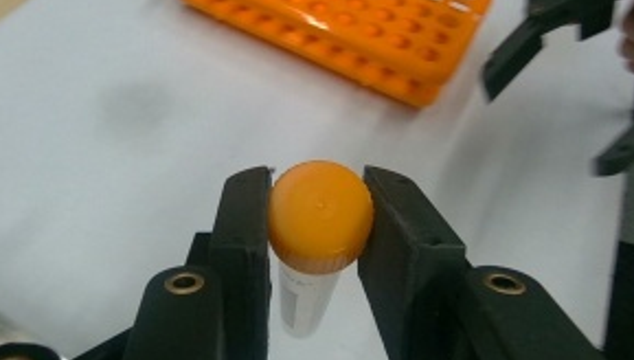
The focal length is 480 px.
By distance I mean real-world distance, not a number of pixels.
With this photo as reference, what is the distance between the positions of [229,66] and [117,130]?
0.104 m

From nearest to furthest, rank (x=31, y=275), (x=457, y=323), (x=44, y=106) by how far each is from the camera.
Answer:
(x=457, y=323), (x=31, y=275), (x=44, y=106)

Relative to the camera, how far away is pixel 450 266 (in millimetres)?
77

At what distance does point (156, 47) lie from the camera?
0.382 metres

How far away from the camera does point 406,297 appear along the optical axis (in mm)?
78

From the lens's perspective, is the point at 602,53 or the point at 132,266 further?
the point at 602,53

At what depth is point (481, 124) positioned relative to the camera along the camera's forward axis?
382 mm

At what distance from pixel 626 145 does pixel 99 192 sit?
289 mm

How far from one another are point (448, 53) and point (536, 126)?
0.099 meters

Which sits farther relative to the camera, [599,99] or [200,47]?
[599,99]

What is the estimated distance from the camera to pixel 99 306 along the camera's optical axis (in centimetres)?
26.2

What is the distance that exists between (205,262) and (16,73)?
1.159 ft

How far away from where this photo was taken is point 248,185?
9.7 cm

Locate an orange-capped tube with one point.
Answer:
(314, 242)

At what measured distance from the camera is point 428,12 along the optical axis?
378 mm

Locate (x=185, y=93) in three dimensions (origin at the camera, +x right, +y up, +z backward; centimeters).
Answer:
(-10.2, 6.7, -35.8)

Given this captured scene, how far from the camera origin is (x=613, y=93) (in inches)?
16.58

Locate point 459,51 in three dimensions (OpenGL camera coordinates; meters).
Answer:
(0.102, 0.093, -0.354)
